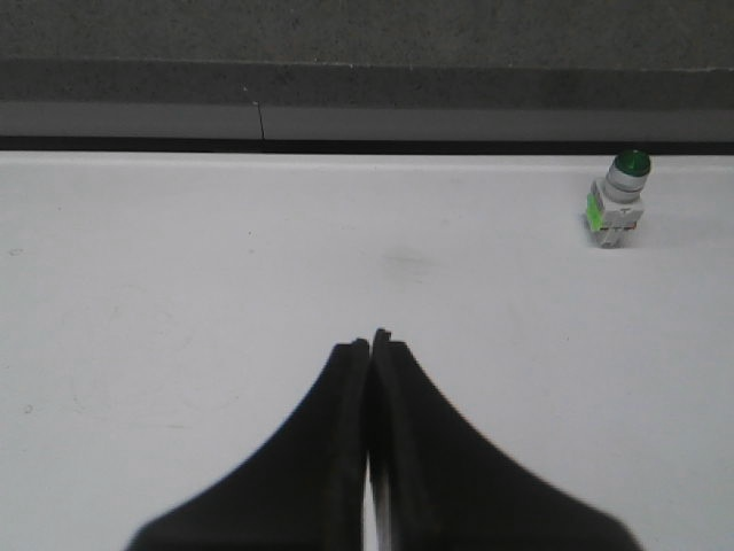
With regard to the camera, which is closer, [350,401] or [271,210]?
[350,401]

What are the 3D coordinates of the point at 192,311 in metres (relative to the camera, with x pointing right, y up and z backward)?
(-0.128, -0.045, -0.412)

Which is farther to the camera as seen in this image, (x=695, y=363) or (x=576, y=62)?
(x=576, y=62)

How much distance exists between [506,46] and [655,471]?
33.6 cm

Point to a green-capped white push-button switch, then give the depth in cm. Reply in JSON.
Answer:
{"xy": [618, 199], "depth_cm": 42.5}

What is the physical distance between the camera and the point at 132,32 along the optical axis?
1.533 feet

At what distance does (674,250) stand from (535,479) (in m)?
0.458

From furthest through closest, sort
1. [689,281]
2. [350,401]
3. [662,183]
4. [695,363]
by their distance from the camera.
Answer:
[662,183] → [689,281] → [695,363] → [350,401]

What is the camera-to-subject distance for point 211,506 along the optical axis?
62 millimetres

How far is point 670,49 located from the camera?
47.7cm

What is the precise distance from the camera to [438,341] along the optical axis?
0.404 meters

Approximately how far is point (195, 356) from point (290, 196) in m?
0.164

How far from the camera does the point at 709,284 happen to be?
0.443 meters

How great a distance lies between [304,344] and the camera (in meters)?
0.398

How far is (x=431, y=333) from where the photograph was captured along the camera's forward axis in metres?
0.408

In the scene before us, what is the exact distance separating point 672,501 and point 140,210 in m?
0.436

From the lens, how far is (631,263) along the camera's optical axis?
0.454 meters

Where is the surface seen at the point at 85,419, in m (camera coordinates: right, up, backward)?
(-0.178, -0.107, -0.358)
